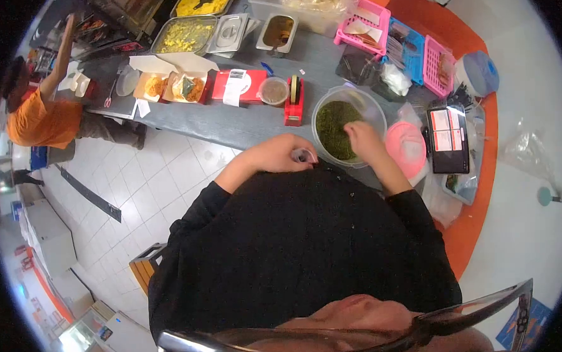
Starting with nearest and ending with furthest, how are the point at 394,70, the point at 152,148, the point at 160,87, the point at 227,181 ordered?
the point at 227,181 < the point at 394,70 < the point at 160,87 < the point at 152,148

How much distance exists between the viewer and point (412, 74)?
22.62 inches

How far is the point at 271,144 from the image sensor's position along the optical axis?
362 millimetres

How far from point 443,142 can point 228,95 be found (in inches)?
31.70

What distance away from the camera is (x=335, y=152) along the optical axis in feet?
1.87

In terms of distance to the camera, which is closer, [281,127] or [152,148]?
[281,127]

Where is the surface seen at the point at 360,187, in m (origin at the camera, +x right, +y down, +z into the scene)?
(0.157, 0.023, 0.362)

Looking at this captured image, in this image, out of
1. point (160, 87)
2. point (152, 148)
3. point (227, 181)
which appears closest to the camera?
point (227, 181)

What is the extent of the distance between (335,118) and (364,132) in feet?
0.49

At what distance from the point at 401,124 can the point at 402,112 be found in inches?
2.90

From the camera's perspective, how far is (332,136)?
0.56 meters

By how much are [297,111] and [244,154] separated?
0.30 meters

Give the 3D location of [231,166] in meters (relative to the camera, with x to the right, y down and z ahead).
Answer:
(-0.096, -0.017, 0.366)

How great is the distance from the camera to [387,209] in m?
0.38

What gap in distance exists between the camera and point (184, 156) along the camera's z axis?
58.10 inches

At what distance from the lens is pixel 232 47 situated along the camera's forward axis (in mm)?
515

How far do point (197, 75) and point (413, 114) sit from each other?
0.87 meters

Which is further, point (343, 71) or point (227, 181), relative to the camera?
point (343, 71)

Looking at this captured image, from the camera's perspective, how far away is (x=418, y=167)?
2.029 feet

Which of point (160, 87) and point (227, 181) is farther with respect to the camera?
point (160, 87)

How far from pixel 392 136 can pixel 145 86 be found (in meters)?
0.99

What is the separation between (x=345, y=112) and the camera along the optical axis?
56.6 cm

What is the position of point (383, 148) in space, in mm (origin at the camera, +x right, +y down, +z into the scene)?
(250, -68, 425)
